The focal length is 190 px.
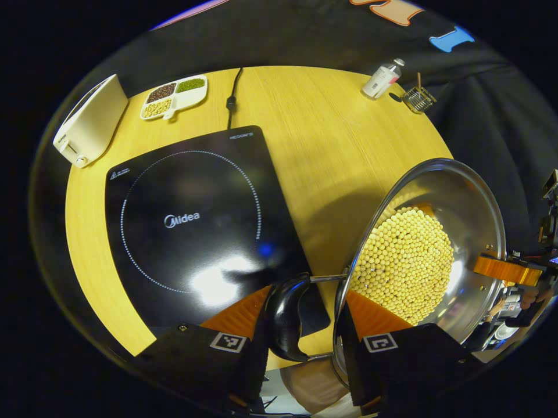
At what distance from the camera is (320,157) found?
0.190 meters

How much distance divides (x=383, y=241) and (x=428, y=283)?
0.104 metres

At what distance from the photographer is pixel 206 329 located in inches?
2.86

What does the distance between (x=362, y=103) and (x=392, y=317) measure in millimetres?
308

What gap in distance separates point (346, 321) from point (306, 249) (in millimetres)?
88

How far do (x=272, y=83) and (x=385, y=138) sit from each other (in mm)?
183

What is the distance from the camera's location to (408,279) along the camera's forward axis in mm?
166

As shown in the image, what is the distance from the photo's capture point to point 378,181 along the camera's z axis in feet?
0.633

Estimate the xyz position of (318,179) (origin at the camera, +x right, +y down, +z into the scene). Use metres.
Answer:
(0.039, -0.034, 0.183)

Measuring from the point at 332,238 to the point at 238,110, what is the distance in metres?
0.195

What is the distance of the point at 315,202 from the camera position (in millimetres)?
178

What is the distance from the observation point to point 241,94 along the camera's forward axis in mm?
195

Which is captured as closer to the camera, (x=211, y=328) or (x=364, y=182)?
(x=211, y=328)

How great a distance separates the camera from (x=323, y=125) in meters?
0.200

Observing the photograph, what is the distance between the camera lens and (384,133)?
0.699 ft

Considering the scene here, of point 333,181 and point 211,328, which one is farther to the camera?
point 333,181

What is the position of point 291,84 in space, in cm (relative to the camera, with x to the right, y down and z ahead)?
(0.9, -20.5, 21.2)

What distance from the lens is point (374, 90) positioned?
0.685 ft

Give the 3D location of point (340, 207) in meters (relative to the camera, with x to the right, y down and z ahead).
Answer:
(0.062, -0.002, 0.180)

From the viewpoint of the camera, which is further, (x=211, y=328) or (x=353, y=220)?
(x=353, y=220)
